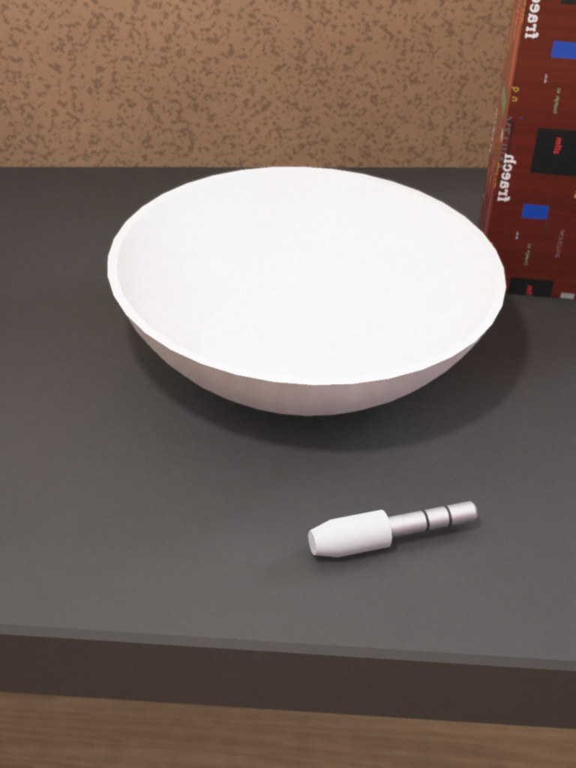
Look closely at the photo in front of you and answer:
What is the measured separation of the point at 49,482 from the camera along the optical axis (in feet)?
1.32

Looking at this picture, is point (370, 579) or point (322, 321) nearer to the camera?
point (370, 579)

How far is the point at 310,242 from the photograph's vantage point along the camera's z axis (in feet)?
1.61

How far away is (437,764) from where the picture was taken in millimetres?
1086

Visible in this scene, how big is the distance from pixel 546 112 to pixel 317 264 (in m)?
0.10

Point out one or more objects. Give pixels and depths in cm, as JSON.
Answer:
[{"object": "plug", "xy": [382, 529], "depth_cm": 37.7}]

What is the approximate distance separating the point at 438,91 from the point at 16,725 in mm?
755

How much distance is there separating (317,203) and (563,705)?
0.22 meters

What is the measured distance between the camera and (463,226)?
18.21 inches

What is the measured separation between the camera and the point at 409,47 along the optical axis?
542mm

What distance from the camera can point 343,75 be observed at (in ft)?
1.80

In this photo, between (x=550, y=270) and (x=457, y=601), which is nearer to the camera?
(x=457, y=601)

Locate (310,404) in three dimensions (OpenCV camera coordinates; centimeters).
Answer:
(0.7, 0.7, 39.6)

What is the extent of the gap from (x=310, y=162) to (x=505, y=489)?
0.726 ft

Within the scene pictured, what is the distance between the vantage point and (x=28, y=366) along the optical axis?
1.471ft

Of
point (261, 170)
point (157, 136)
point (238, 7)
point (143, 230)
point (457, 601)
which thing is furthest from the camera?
point (157, 136)

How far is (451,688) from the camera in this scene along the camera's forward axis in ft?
1.18

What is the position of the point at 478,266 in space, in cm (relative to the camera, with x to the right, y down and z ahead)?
(6.8, -4.2, 45.1)
